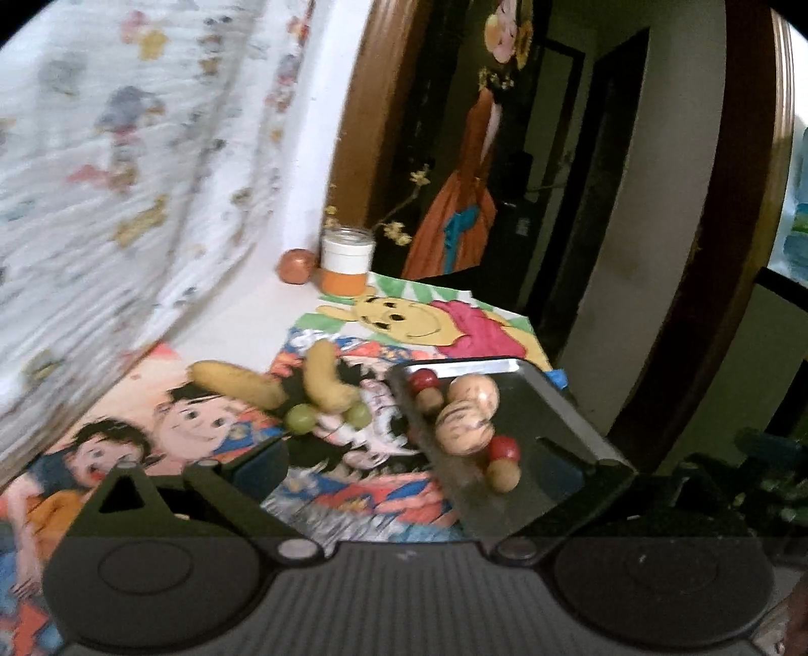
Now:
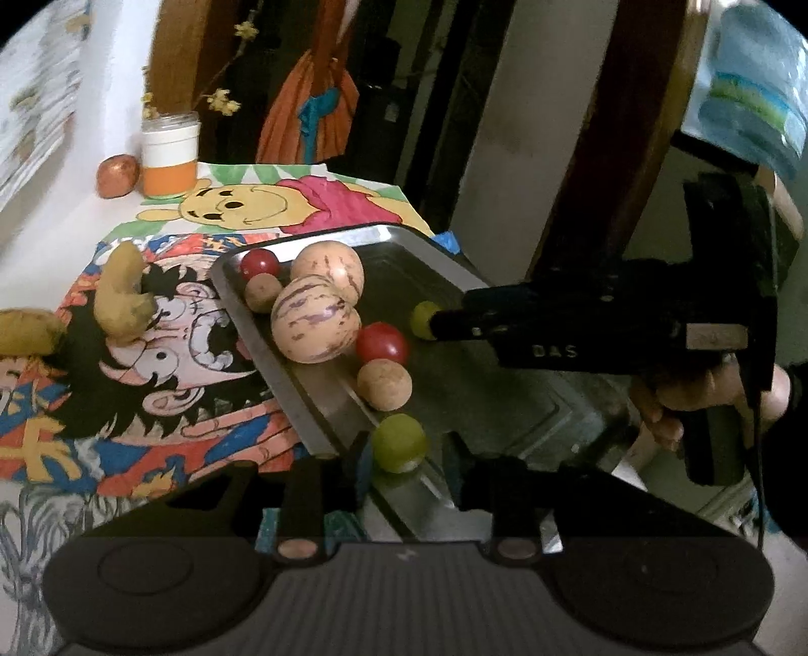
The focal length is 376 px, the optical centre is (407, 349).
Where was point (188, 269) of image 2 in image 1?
[369, 369]
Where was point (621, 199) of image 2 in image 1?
[713, 335]
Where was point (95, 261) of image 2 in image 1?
[289, 342]
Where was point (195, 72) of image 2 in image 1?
[368, 194]
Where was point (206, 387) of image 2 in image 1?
[389, 455]
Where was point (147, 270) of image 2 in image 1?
[336, 362]
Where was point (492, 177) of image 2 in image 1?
[609, 301]
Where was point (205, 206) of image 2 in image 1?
[374, 314]
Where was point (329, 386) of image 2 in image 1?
[466, 470]
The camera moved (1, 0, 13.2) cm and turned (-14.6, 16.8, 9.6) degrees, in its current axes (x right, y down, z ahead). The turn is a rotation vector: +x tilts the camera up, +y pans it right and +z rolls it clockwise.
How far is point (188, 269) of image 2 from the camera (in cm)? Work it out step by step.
Same point in image 1: (369, 369)
Lens distortion: too large to triangulate
Depth ≈ 27.4 cm
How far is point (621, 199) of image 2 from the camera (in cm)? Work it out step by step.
Same point in image 1: (713, 335)
Lens distortion: too large to triangulate
Depth ≈ 68.5 cm
